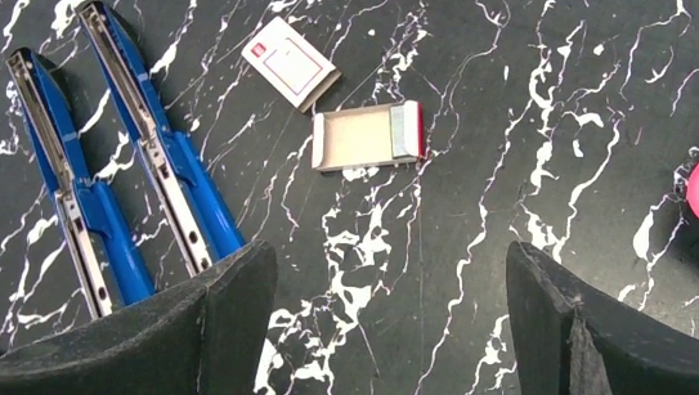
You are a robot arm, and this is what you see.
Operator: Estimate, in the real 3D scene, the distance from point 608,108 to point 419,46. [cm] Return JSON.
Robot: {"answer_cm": 13.3}
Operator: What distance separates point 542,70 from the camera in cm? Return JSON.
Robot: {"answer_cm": 34.4}
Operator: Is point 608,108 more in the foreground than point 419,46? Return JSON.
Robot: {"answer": true}
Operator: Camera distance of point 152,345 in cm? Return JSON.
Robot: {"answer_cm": 8.7}
